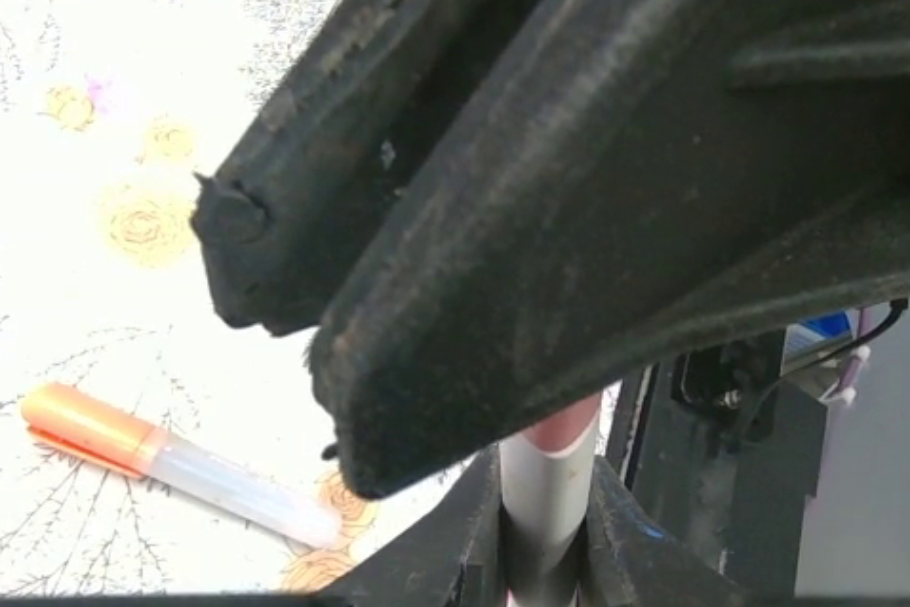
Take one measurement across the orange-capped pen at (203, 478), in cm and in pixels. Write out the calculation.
Real size ≈ 11.8 cm
Edge pixels: (23, 399), (336, 538)
Size in pixels = √((336 − 23)² + (538 − 399)²) = 342 px
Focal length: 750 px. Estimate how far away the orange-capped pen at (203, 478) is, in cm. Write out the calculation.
Distance from the camera = focal length × real size / size in pixels = 750 × 11.8 / 342 = 25.9 cm
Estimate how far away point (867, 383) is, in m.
0.505
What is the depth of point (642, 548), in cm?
9.2
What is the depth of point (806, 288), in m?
0.071
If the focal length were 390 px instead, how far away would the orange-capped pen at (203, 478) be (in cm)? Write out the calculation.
Distance from the camera = focal length × real size / size in pixels = 390 × 11.8 / 342 = 13.5 cm
